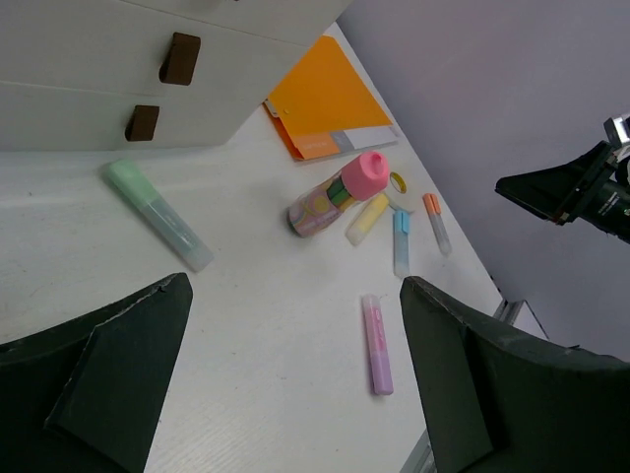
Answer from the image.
Query: Not the length, the width: how wide is the brown drawer handle located at (178,68)? In metres, please.
Result: Approx. 0.020m
Query: Edge to edge, how wide is the green highlighter? In metres, please.
Result: Approx. 0.023m
Query: From end to end, how long is the brown drawer handle located at (178,68)? In metres, please.
Result: Approx. 0.036m
Query: Longest visible extent of the green highlighter? In metres, please.
Result: Approx. 0.117m
